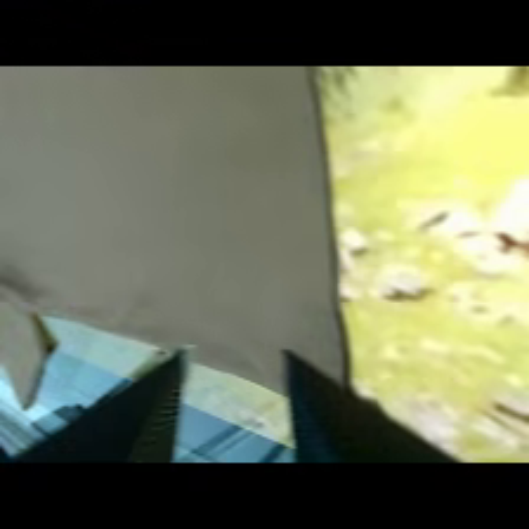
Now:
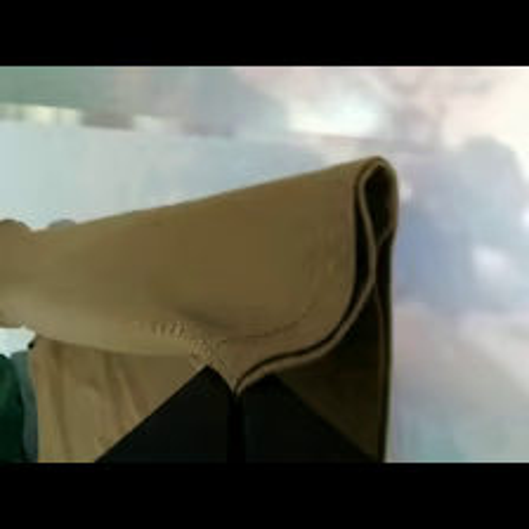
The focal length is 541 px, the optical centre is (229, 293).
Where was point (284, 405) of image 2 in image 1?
on the gripper
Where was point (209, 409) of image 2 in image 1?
on the gripper
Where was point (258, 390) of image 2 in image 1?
on the gripper
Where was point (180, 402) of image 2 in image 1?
on the gripper
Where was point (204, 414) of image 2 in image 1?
on the gripper
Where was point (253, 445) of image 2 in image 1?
on the gripper
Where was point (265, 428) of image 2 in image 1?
on the gripper
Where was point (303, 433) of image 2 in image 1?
on the gripper
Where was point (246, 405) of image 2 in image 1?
on the gripper
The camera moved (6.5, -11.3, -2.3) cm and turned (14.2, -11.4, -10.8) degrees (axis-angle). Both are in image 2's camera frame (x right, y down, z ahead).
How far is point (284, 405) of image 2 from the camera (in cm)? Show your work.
Match in image 1: it moves with the camera, so can't triangulate
Depth by eye ≈ 14.8 cm
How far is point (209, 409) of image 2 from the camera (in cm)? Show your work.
Match in image 1: it moves with the camera, so can't triangulate
Depth by eye ≈ 14.4 cm
